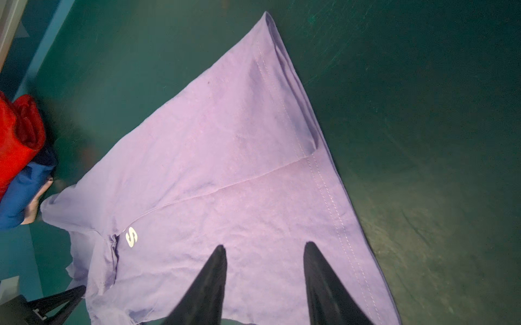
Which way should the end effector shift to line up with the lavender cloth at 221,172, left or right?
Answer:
left
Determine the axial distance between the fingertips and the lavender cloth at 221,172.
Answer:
12.6 centimeters
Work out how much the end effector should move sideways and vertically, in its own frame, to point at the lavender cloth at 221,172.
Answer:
4.6 centimeters to the left / 3.4 centimeters down
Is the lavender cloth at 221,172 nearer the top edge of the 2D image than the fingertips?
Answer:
yes
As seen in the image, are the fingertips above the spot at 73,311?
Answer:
yes
